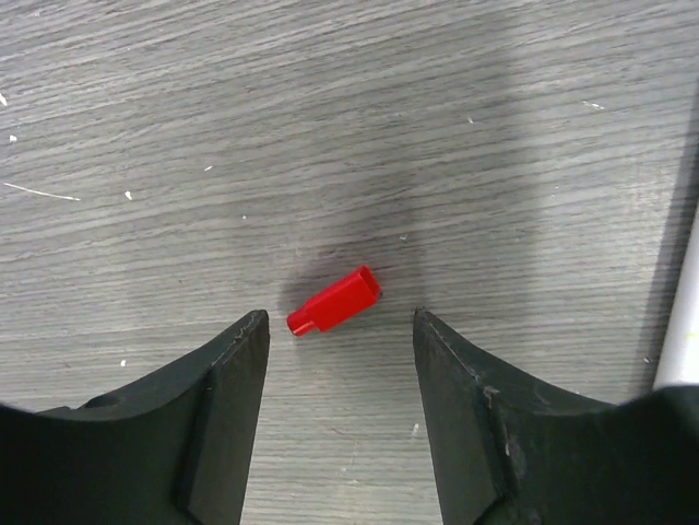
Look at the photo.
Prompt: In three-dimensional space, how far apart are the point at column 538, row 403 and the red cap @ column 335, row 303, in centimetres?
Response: approx. 8.2 cm

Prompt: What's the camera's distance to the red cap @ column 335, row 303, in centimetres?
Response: approx. 14.3 cm

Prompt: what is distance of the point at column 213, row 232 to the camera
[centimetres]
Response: approx. 16.1 cm

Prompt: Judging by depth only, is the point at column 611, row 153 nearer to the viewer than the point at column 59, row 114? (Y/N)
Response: Y

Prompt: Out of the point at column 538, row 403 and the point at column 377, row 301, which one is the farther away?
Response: the point at column 377, row 301

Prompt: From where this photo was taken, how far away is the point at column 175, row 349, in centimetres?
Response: approx. 17.7 cm

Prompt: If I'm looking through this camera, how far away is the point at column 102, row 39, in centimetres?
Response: approx. 15.4 cm

